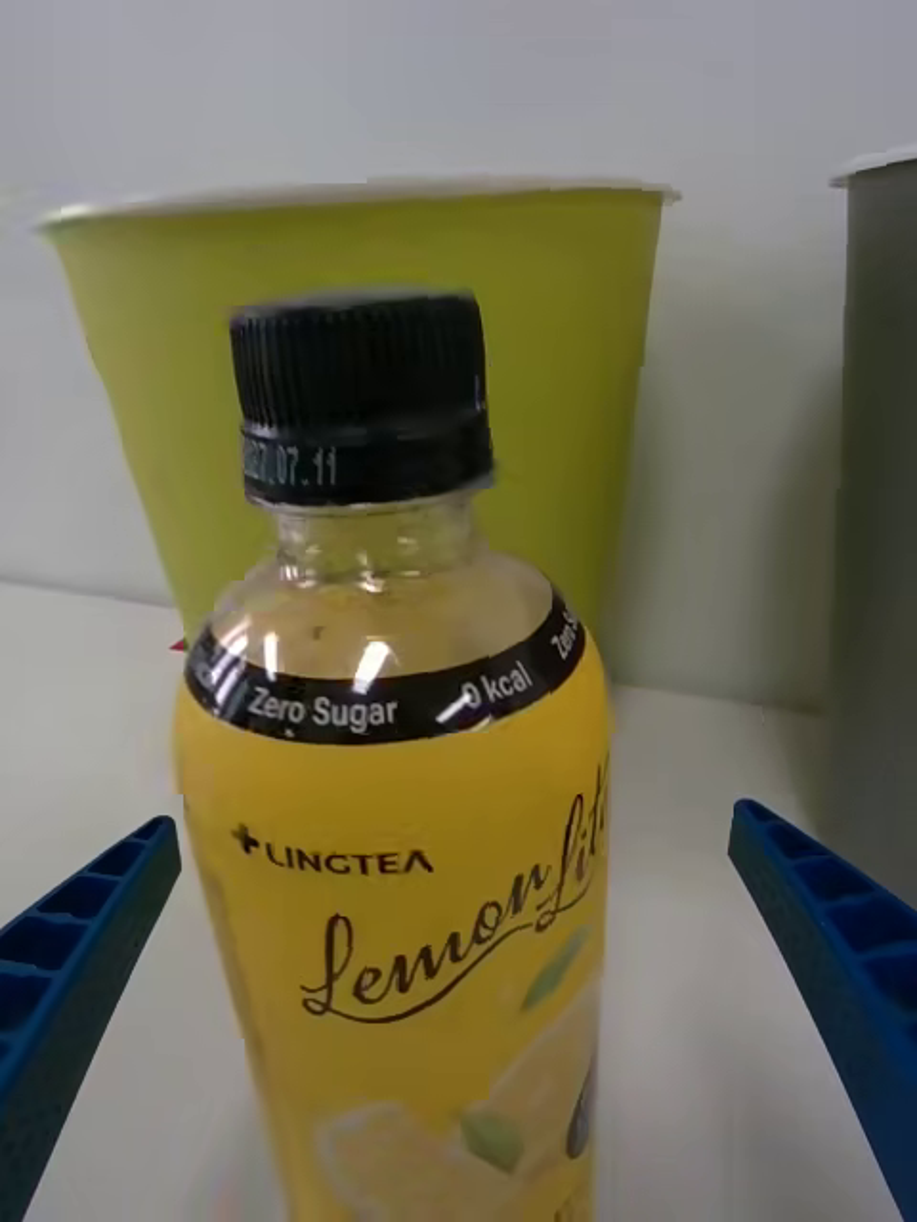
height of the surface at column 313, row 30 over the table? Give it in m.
0.310 m
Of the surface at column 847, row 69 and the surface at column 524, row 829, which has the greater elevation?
the surface at column 847, row 69
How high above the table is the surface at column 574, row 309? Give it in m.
0.199 m
